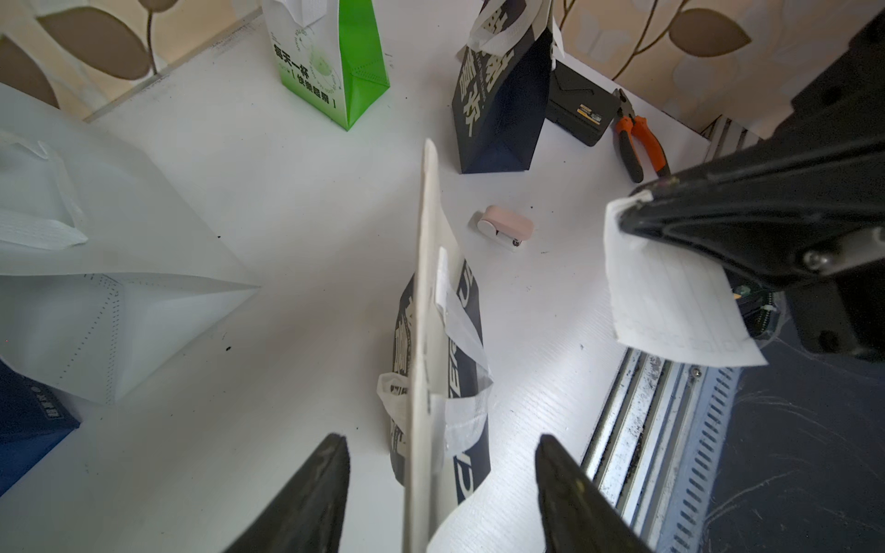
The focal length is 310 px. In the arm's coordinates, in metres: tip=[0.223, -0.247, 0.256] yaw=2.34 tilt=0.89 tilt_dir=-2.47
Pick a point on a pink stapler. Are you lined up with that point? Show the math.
Pink stapler: at (506, 230)
Where the gripper would land if lowered straight down: (413, 429)
Gap right in the picture ≈ 0.103 m
Gap up in the picture ≈ 0.205 m
Picture right, in the arm's axes = (cos(yaw), sin(yaw)) = (cos(2.34), sin(2.34)) = (-0.696, 0.718)
Picture up, in the arm's axes = (-sin(yaw), cos(yaw)) = (-0.718, -0.696)
Move = gap right × picture right + gap up × picture up = 0.103 × (-0.696, 0.718) + 0.205 × (-0.718, -0.696) = (-0.219, -0.069) m
Goal = tip + move = (0.223, -0.247) + (-0.219, -0.069) = (0.004, -0.316) m
Distance to move = √((-0.219)² + (-0.069)²) = 0.230 m
Lined up (within 0.02 m)? 0.230 ≥ 0.02, so no
